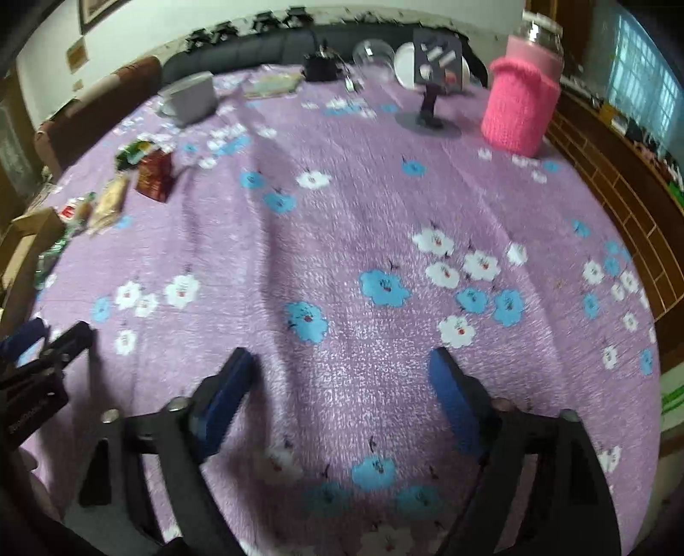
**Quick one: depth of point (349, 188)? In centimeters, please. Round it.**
19 cm

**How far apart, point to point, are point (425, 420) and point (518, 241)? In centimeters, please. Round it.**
14 cm

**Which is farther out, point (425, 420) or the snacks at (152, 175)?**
the snacks at (152, 175)

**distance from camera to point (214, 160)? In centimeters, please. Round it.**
22 cm

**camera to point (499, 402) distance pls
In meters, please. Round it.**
0.07 m

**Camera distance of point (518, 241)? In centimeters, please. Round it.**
16 cm

